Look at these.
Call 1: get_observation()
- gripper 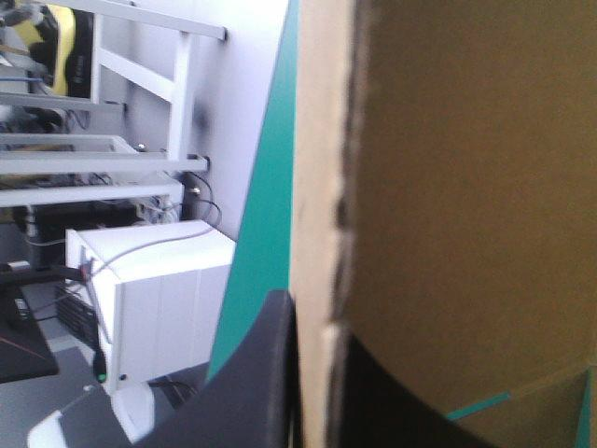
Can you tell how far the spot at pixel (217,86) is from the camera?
I'd say 7.4 ft.
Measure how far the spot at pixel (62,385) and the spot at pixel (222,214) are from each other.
It's about 3.4 ft.
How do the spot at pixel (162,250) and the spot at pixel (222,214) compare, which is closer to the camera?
Pretty sure it's the spot at pixel (162,250).
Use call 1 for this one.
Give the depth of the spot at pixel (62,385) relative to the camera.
6.8 ft or so.
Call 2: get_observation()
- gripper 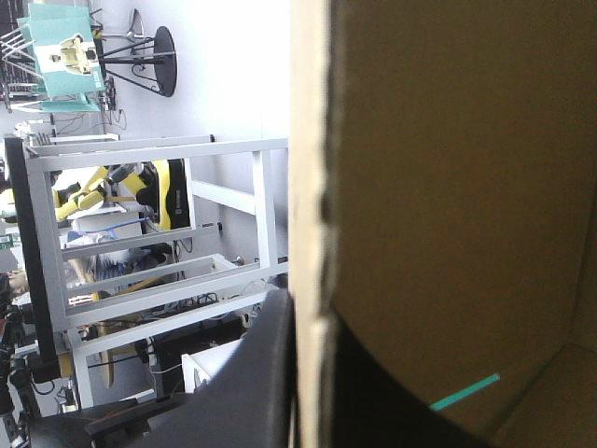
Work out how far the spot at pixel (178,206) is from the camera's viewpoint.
That's 11.8 ft.
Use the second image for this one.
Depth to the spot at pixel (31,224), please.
Approximately 5.6 ft.
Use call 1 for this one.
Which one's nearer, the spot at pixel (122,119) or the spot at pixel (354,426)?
The closer one is the spot at pixel (354,426).
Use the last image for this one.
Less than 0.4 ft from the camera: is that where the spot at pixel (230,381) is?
Yes.
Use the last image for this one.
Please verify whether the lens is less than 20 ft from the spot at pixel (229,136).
Yes.
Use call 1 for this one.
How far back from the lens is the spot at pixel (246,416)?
It's about 0.2 ft away.
